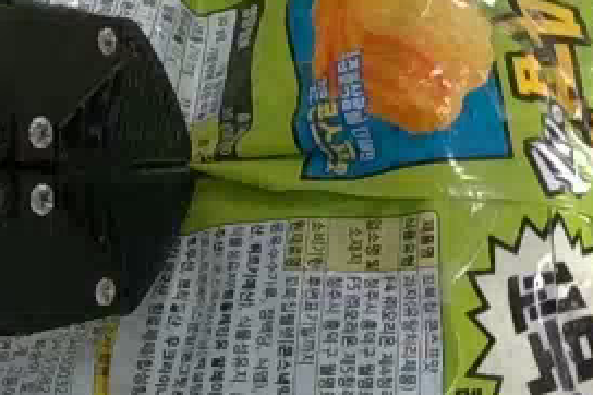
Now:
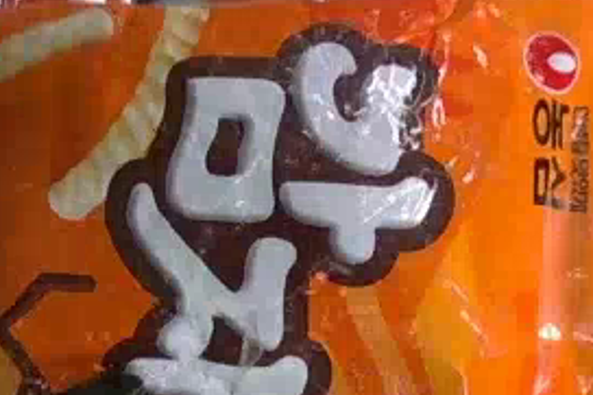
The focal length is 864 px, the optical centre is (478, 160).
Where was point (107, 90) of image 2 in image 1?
out of view
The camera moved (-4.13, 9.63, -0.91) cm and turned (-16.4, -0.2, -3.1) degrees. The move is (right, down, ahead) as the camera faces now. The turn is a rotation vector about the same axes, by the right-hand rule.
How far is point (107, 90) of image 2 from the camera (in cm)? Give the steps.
Same point in image 1: out of view, so can't triangulate
Depth by eye ~ 18.2 cm
